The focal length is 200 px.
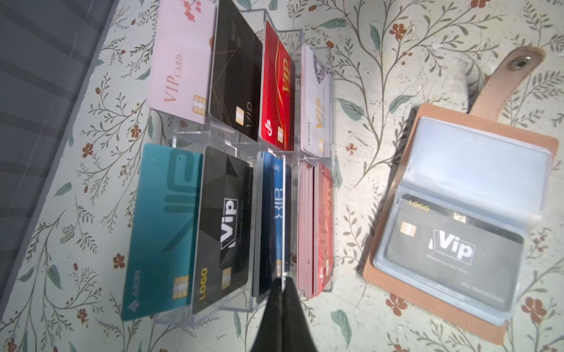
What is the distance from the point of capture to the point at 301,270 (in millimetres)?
137

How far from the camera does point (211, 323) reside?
0.651 ft

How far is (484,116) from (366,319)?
0.651 ft

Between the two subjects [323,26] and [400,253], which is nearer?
[400,253]

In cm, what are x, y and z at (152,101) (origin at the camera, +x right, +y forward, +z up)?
(-7.4, 11.3, 4.0)

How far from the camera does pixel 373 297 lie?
0.573ft

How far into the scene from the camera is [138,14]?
0.284 m

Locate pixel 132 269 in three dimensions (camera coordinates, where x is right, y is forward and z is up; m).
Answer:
(-0.077, 0.102, -0.045)

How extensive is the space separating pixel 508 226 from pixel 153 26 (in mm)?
440

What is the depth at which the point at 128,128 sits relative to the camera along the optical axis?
25.7 centimetres

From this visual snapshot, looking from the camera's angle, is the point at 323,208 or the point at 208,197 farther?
the point at 323,208

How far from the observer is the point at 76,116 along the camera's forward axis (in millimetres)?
283

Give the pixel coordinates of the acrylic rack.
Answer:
(201,134)

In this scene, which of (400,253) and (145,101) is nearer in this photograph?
(400,253)

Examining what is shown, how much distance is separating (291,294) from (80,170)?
0.331 meters

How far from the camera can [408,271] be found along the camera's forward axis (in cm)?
16.1

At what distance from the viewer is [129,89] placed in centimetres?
26.6

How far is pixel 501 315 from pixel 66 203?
46.2cm

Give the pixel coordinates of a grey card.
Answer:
[284,213]
